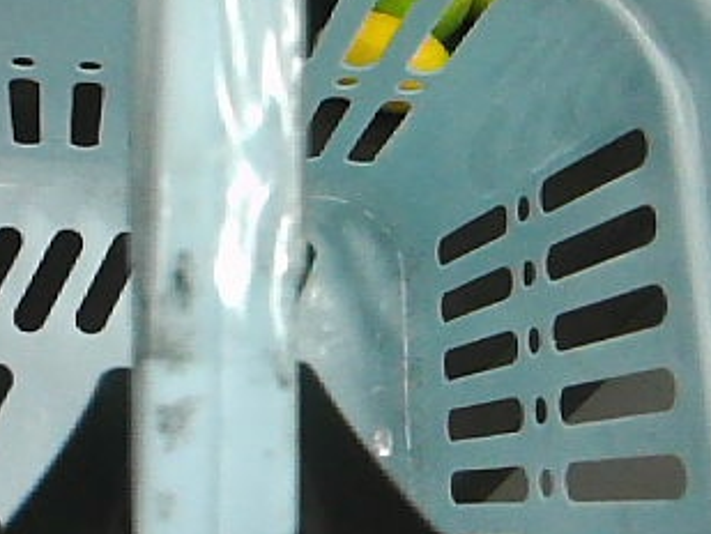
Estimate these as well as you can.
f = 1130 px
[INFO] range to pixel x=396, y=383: 13.5 inches
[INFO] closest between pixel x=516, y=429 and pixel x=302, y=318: pixel x=516, y=429
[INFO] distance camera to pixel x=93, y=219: 13.2 inches
